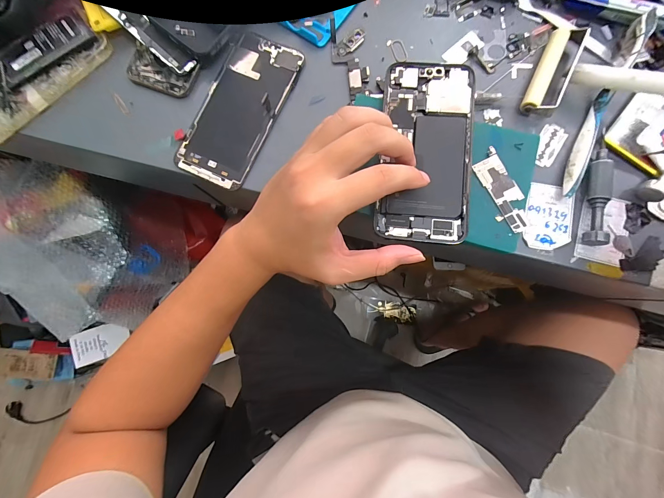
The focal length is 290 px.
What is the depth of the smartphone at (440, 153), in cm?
24.6
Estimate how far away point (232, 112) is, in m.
0.28
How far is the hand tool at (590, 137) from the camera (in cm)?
25.3
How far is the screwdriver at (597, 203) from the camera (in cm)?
24.6
